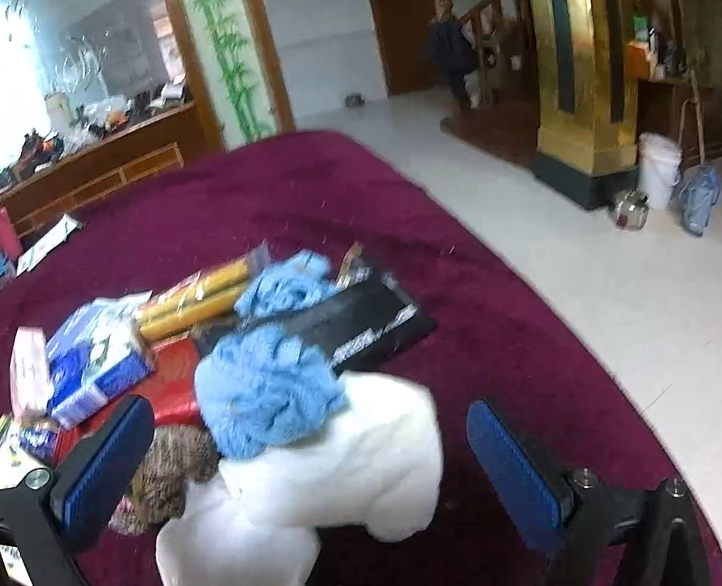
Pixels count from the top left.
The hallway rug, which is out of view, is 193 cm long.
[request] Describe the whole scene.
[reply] A gripper with two dark, blue-padded fingers is held over a table with a dark purple-red covering, where cloths, boxes and packets are piled together. Behind the table is a room with a pale floor, a golden pillar, a cluttered counter and someone standing near a staircase.
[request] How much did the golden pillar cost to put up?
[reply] The photo doesn't show what the pillar cost, so I can't tell.
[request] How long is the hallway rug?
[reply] The hallway rug is 193 cm long.
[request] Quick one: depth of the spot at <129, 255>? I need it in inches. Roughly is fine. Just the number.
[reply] 15
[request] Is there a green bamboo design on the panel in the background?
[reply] Yes, the pale panel has a green bamboo design on it.
